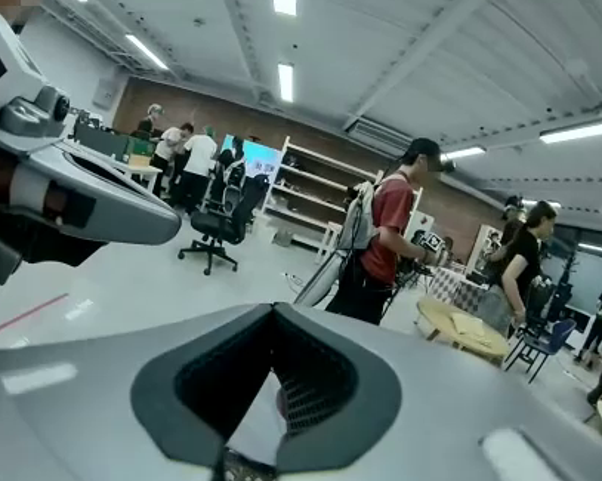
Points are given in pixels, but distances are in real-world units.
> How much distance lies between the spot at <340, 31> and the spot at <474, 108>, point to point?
I'd say 1972 mm.
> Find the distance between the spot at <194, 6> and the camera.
The spot at <194, 6> sits about 1564 mm away.
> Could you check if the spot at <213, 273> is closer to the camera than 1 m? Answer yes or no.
No.
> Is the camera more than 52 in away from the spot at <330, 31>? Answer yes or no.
Yes.
